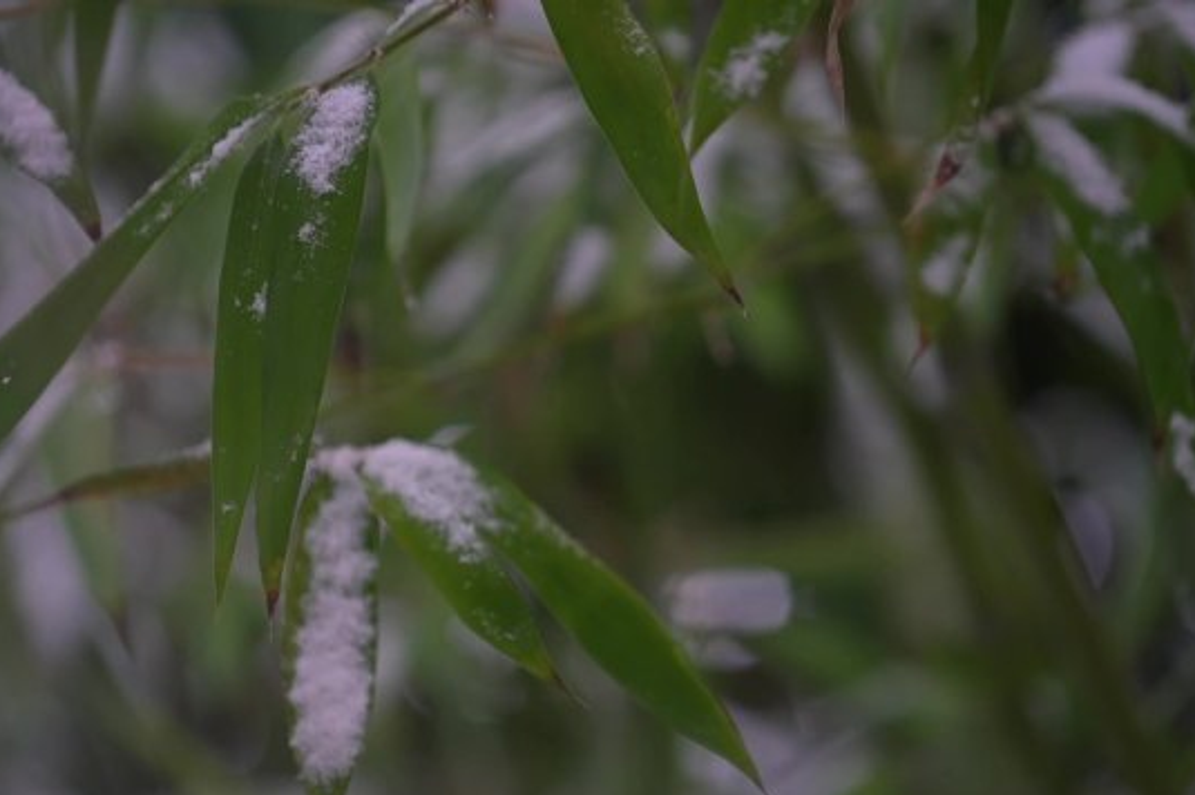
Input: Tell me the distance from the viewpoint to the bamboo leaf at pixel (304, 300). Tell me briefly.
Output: I'd say 46.4 cm.
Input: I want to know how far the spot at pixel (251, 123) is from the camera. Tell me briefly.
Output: Close to 47.5 cm.
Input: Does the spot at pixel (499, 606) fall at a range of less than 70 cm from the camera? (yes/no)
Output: Yes
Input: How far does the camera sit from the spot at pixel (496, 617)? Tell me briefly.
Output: Around 49.6 cm.
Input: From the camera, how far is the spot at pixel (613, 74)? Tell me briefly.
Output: That's 45.9 cm.
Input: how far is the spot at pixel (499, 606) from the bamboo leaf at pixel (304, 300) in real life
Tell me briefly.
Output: Roughly 7.4 cm in a straight line.
